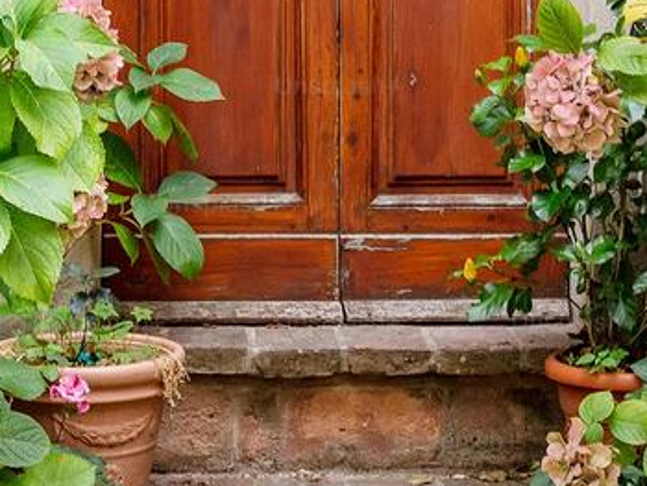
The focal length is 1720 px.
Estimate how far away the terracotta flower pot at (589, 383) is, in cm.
339.3
